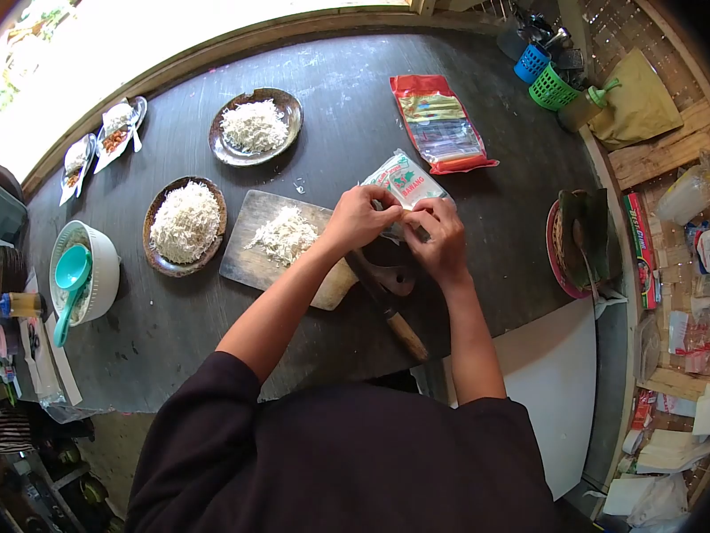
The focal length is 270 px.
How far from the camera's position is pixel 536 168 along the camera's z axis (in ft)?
1.63

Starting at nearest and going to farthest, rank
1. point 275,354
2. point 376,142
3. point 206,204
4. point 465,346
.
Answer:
point 275,354, point 465,346, point 206,204, point 376,142

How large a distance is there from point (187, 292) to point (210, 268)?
0.07 metres

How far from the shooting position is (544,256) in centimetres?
48.0

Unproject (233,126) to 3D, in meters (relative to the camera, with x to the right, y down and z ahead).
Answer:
(-0.231, -0.272, 0.436)

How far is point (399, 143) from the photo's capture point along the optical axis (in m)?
0.48

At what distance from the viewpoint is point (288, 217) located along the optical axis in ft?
1.42

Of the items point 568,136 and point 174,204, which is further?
point 568,136

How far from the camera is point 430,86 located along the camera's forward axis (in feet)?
1.55

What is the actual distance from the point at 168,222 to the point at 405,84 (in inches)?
20.74

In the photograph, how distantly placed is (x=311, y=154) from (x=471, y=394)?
0.49 metres

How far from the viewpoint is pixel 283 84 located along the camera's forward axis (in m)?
0.48

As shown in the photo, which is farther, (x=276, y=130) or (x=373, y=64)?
(x=373, y=64)

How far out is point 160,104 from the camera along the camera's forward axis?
0.46 metres

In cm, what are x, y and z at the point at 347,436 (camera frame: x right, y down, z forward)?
(-0.7, 18.7, 25.8)

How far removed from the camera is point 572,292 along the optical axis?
1.499 feet

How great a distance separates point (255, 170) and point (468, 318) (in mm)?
435

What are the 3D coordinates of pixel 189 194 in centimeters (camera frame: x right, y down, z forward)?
(-29.8, -13.4, 41.4)

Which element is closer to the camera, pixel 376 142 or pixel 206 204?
pixel 206 204

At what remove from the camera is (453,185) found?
48.5 centimetres

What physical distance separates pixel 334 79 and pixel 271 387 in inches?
24.65

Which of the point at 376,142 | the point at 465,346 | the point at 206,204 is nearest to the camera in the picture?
the point at 465,346

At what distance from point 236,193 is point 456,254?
1.261ft
